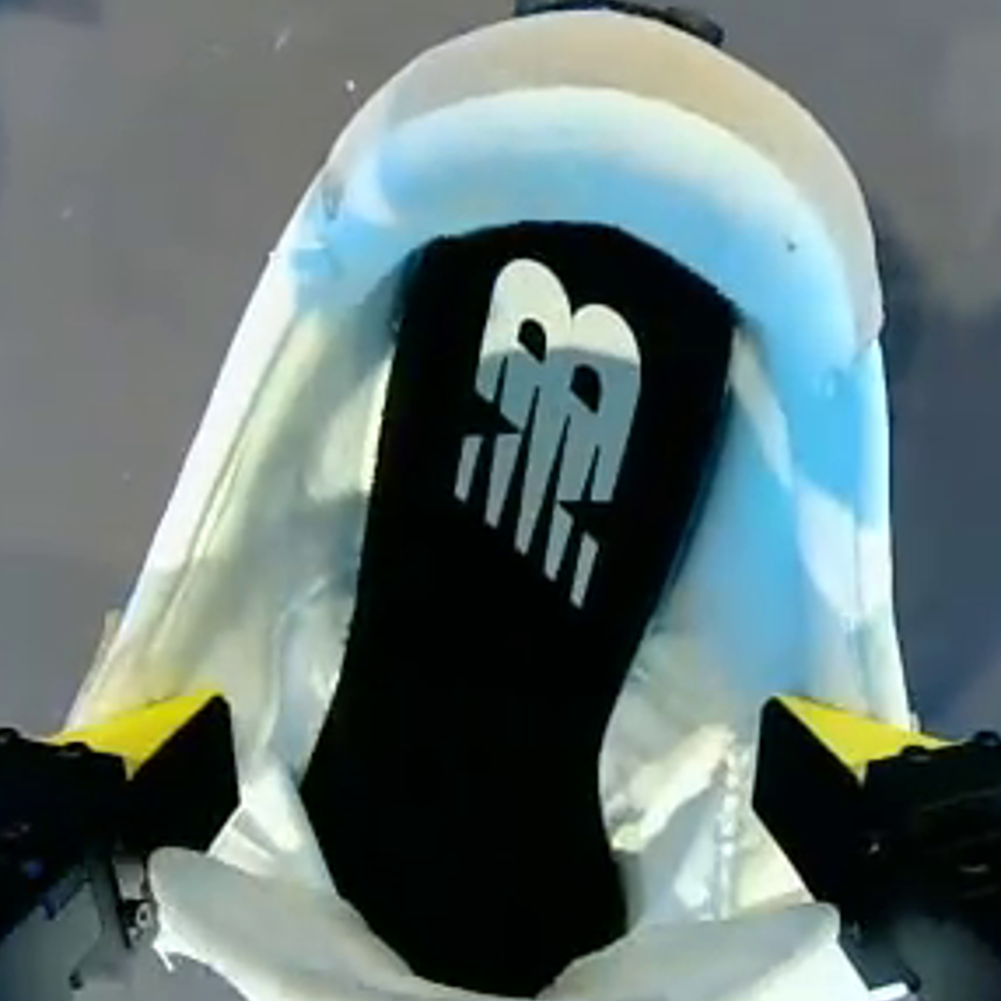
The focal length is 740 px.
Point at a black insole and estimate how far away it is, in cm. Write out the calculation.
Position in the image: (544, 432)
Edge pixels: (363, 576), (645, 629)
Span in the image = sqrt((645 - 363)^2 + (629 - 576)^2) = 287 px
True span: about 5.3 cm
Distance = focal length * true span / span in the image = 740 * 5.3 / 287 = 13.7 cm
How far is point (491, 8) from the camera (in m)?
0.151
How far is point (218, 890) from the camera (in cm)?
6.9
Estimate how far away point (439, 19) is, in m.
0.152
